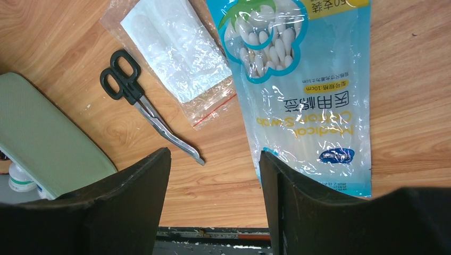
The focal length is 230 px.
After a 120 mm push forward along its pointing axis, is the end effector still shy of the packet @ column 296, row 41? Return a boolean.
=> False
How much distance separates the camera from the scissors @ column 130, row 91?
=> About 238 mm
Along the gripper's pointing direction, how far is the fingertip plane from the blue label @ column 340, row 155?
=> About 11 mm
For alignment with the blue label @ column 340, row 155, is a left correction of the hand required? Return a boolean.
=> False
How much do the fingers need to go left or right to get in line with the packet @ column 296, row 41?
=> Right: 51 mm
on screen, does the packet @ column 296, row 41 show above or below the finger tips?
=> Above
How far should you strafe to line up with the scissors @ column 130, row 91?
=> Left: 91 mm
